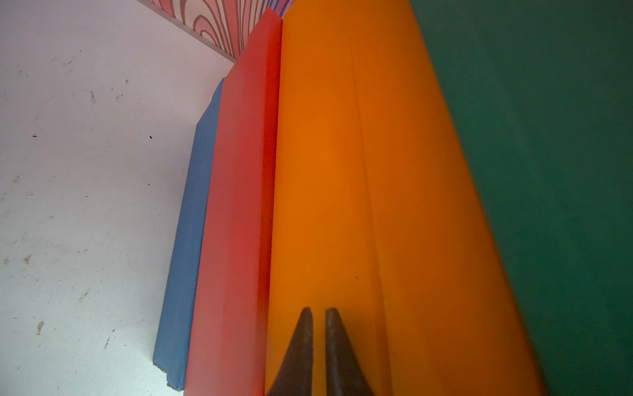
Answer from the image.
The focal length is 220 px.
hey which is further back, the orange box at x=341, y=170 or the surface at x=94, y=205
The surface at x=94, y=205.
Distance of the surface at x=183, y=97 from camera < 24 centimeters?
No.
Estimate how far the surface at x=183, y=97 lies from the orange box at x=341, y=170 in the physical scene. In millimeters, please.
396 millimeters.
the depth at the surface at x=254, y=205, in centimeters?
15.9 centimeters.
